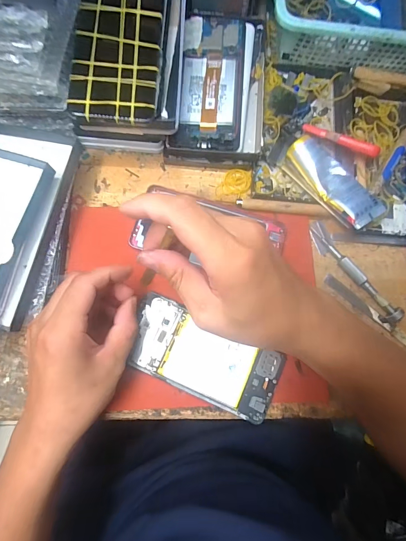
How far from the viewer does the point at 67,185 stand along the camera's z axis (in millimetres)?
301

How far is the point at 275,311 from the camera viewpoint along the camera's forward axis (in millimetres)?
195

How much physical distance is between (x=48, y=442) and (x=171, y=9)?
401 mm

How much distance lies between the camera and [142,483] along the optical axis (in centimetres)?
36.5

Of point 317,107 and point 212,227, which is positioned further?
point 317,107

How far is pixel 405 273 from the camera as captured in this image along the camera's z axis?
0.334m

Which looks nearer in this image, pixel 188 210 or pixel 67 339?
pixel 188 210

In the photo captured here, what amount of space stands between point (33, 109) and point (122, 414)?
0.299 m

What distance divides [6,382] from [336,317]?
0.303 metres

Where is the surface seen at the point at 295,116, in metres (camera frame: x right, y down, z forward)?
(0.106, -0.178, 0.355)

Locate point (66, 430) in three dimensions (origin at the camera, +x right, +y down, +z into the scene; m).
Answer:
(-0.102, 0.119, 0.230)

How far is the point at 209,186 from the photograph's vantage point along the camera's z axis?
0.346 m

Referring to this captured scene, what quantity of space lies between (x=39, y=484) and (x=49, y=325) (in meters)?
0.118

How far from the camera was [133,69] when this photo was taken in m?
0.276

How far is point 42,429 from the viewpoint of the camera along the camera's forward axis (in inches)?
8.96

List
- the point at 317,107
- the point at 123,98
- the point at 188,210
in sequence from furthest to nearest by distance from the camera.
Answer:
the point at 317,107 > the point at 123,98 > the point at 188,210

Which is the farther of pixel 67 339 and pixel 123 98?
pixel 123 98

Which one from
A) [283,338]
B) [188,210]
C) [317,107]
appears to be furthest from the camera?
[317,107]

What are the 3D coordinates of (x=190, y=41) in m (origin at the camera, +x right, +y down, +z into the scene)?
(-0.014, -0.251, 0.338)

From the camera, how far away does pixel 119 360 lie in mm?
253

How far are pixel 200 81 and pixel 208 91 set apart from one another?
0.048 feet

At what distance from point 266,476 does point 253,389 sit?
0.603 ft

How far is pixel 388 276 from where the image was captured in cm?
33.3
